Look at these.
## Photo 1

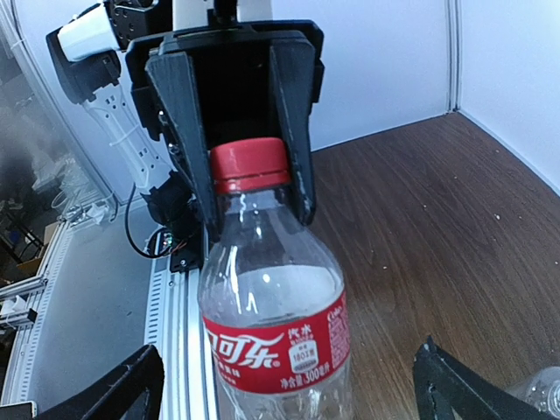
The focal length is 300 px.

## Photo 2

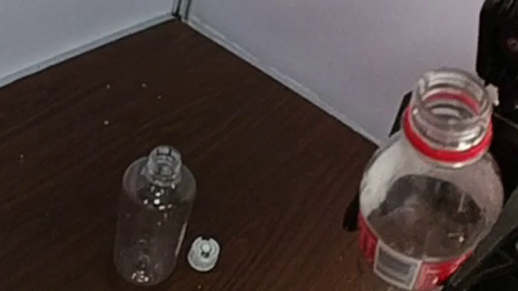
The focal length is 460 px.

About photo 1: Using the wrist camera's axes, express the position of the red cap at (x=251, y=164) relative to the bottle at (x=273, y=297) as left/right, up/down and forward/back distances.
Left by 7mm, then up by 44mm, then forward by 3mm
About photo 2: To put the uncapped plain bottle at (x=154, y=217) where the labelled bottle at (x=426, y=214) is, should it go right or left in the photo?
Right
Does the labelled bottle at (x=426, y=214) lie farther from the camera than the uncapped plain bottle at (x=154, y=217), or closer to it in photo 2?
Closer
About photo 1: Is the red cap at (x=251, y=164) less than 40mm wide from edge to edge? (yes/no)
Yes
